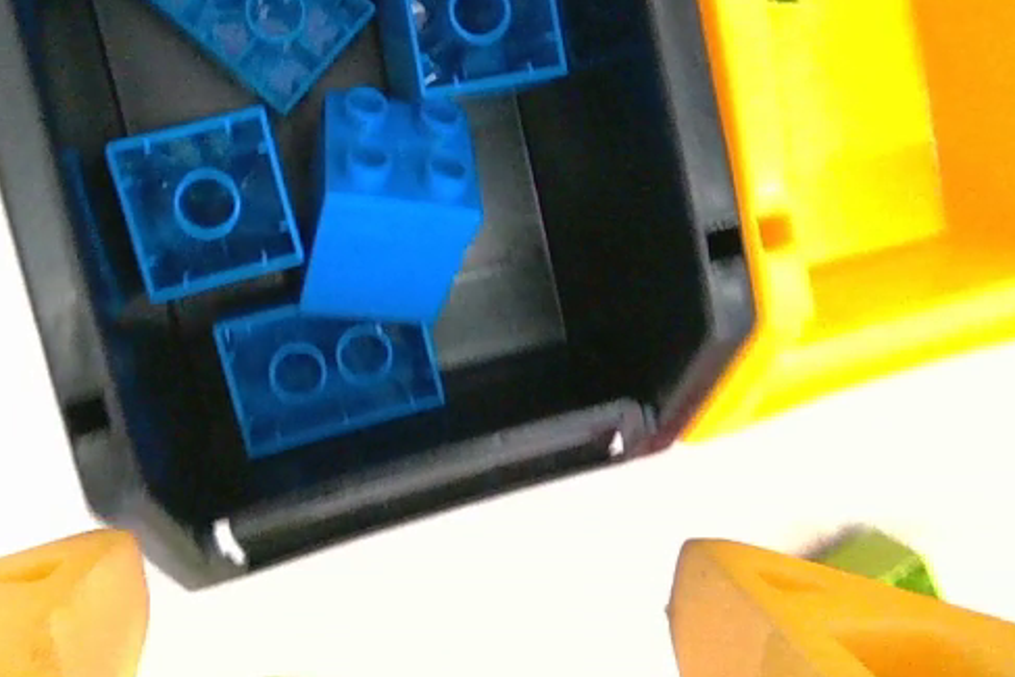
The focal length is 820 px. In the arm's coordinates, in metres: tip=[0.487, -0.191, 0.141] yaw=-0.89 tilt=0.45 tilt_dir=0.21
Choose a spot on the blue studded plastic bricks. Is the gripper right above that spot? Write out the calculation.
Blue studded plastic bricks: pixel (203, 198)
Spot straight below the gripper: (318, 398)
Error right in the picture ≈ -0.025 m
Error up in the picture ≈ 0.046 m
Picture right, in the arm's axes = (cos(yaw), sin(yaw)) = (cos(-0.89), sin(-0.89)) = (0.629, -0.777)
Picture up, in the arm's axes = (-sin(yaw), cos(yaw)) = (0.777, 0.629)
Move = error right · picture right + error up · picture up = -0.025 · (0.629, -0.777) + 0.046 · (0.777, 0.629) = (0.020, 0.048) m
Target = tip + move = (0.487, -0.191) + (0.020, 0.048) = (0.507, -0.143) m
Length of the move = √(0.020² + 0.048²) = 0.052 m
Lined up (within 0.02 m)? 0.052 ≥ 0.02, so no
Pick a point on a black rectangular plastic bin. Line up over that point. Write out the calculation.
Black rectangular plastic bin: pixel (26, 167)
Spot straight below the gripper: (318, 398)
Error right in the picture ≈ -0.050 m
Error up in the picture ≈ 0.048 m
Picture right, in the arm's axes = (cos(yaw), sin(yaw)) = (cos(-0.89), sin(-0.89)) = (0.629, -0.777)
Picture up, in the arm's axes = (-sin(yaw), cos(yaw)) = (0.777, 0.629)
Move = error right · picture right + error up · picture up = -0.050 · (0.629, -0.777) + 0.048 · (0.777, 0.629) = (0.006, 0.069) m
Target = tip + move = (0.487, -0.191) + (0.006, 0.069) = (0.493, -0.122) m
Length of the move = √(0.006² + 0.069²) = 0.069 m
Already lined up (within 0.02 m)? 0.069 ≥ 0.02, so no
